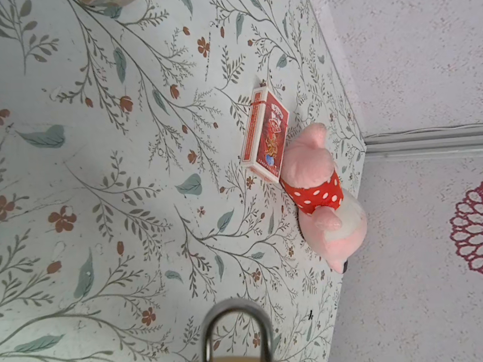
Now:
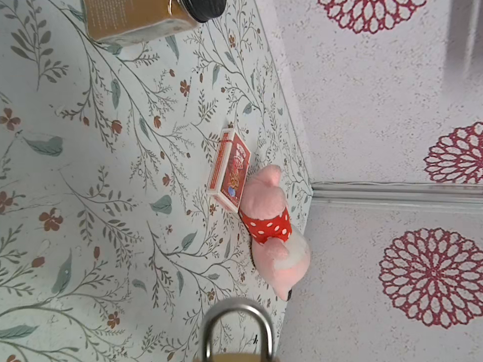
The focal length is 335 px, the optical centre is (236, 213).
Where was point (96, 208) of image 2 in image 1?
[114, 199]
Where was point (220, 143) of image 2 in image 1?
[252, 107]
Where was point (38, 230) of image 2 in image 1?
[49, 233]
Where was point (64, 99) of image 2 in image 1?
[59, 80]
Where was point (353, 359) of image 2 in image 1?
[423, 330]
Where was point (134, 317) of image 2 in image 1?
[171, 311]
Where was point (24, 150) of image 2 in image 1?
[19, 146]
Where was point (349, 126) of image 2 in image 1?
[406, 64]
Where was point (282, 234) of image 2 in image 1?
[332, 202]
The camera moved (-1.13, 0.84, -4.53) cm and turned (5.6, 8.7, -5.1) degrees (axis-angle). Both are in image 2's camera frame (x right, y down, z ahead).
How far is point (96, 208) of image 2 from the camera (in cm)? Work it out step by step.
In image 1: (114, 199)
Lens distortion: small
Corrected for the turn = (114, 199) rotated by (-5.6, -8.7, 5.1) degrees = (53, 218)
Shift in x = 53 - 96 = -43 px
Pixels from centre = 53 - 236 = -183 px
Depth = (focal length * move right - pixels from centre * move ahead) / shift = (335 * (-1.13) - (-183) * (-4.53)) / (-43) = (-378.55 - 828.99) / (-43) = -1207.54 / (-43) = 28.1 cm
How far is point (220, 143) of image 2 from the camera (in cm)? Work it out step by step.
In image 1: (252, 107)
Lens distortion: small, but non-square pixels can throw off triangulation
Estimated depth ~ 44.1 cm
